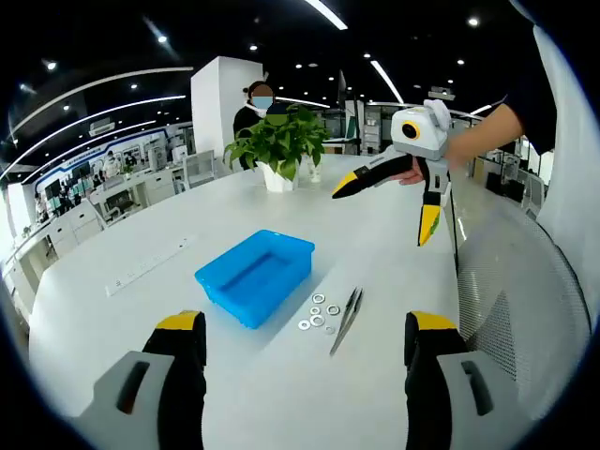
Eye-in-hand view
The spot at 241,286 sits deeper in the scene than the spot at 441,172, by 100 millimeters.
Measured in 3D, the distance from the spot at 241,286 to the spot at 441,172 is 345 millimeters.
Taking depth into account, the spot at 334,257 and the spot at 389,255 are 112 millimeters apart.
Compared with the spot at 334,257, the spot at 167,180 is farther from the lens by 1700 millimeters.
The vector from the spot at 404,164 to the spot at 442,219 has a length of 359 millimeters.
